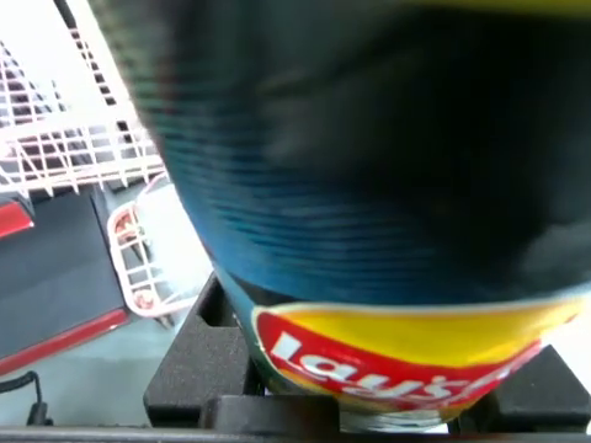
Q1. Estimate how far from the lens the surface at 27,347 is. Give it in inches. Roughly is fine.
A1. Its depth is about 34in.

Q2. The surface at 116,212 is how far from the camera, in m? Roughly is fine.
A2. That's 0.99m.

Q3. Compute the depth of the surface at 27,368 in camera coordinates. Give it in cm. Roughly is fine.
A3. It's about 89cm away.

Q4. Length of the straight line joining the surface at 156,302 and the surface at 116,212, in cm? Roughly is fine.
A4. About 25cm.

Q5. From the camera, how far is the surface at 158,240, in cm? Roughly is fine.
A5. The surface at 158,240 sits about 99cm away.

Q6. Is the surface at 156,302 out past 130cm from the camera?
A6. no

